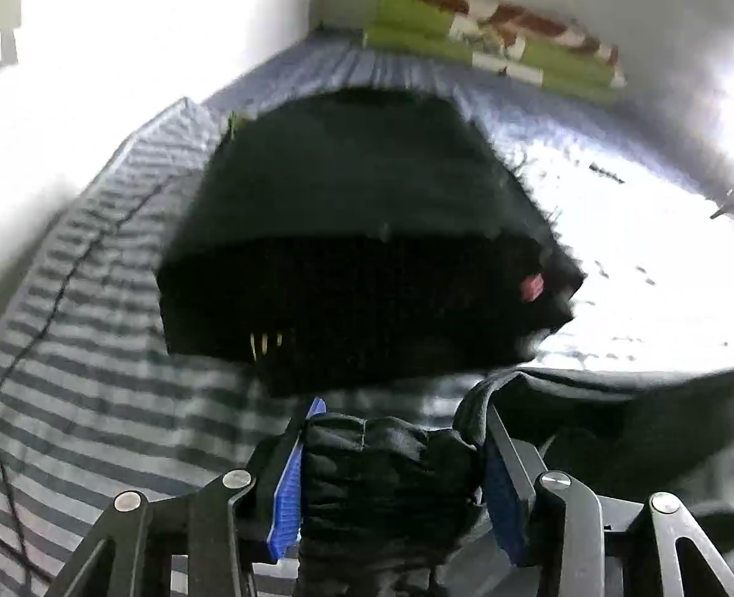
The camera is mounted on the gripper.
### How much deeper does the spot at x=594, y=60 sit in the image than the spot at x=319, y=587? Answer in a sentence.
The spot at x=594, y=60 is more remote from the camera than the spot at x=319, y=587 by 81.8 cm.

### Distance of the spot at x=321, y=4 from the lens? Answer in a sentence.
Seen from the camera, the spot at x=321, y=4 lies at a depth of 115.7 cm.

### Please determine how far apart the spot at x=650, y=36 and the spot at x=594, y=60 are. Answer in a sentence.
From the spot at x=650, y=36 to the spot at x=594, y=60 it is 37.1 cm.

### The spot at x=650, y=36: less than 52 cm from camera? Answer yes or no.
no

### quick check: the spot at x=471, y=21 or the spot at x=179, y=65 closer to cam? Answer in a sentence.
The nearer to the camera, of the spot at x=471, y=21 and the spot at x=179, y=65, is the spot at x=179, y=65.

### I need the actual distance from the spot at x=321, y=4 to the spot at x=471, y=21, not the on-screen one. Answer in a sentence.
The estimated distance from the spot at x=471, y=21 to the spot at x=321, y=4 is 62.4 cm.

